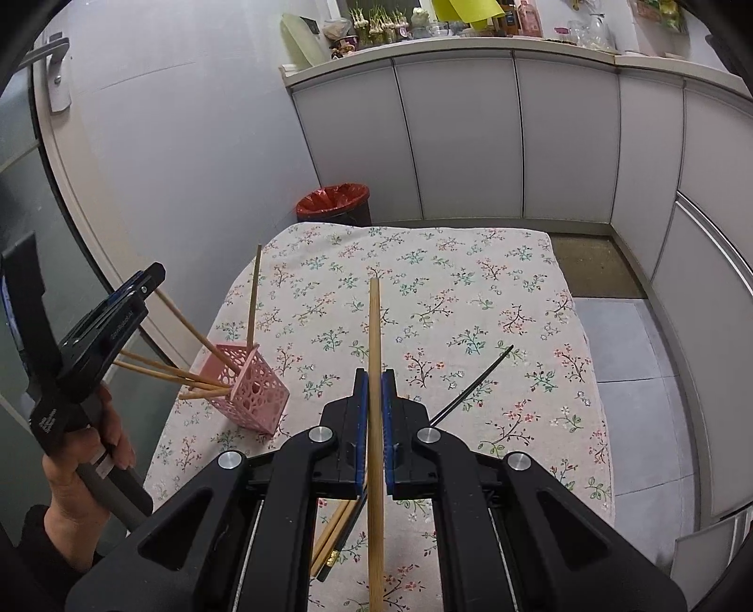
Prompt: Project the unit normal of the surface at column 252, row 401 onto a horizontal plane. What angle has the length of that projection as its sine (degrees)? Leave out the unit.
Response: 88

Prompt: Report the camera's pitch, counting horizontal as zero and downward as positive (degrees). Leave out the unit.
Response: 42

